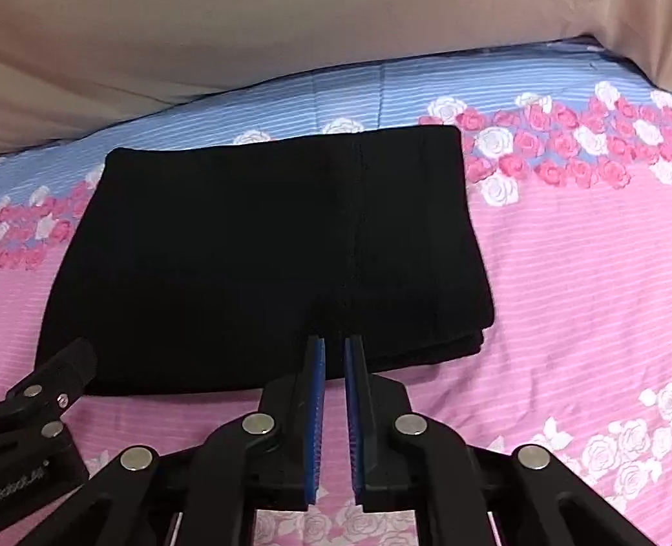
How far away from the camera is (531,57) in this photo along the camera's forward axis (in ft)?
1.17

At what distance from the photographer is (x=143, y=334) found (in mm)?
249

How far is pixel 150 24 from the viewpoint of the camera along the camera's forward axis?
28.6 cm

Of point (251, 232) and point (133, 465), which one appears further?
point (251, 232)

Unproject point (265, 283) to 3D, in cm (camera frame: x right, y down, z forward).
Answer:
(-4.8, 0.7, 27.5)

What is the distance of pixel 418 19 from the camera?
304mm

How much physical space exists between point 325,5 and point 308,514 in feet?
1.22

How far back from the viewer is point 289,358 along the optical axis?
24.3 cm

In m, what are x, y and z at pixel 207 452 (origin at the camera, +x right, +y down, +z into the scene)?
(-0.025, 0.036, 0.072)

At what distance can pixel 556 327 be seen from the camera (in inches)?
8.97

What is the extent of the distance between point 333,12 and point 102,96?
263 millimetres

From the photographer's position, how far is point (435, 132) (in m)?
0.33

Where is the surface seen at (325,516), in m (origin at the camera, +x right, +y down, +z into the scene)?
(-0.005, 0.134, 0.191)

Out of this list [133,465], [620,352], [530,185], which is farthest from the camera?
[530,185]

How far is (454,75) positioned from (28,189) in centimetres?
49.7

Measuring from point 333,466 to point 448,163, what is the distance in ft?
0.79

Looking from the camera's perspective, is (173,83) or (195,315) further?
(173,83)

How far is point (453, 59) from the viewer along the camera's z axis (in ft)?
1.21

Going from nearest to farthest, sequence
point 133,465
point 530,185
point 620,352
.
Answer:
point 133,465 < point 620,352 < point 530,185

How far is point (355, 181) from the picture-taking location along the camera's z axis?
31.2cm

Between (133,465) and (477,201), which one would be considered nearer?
(133,465)

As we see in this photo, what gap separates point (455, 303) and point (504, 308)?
0.109ft

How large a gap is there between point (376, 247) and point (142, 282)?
17.4 centimetres
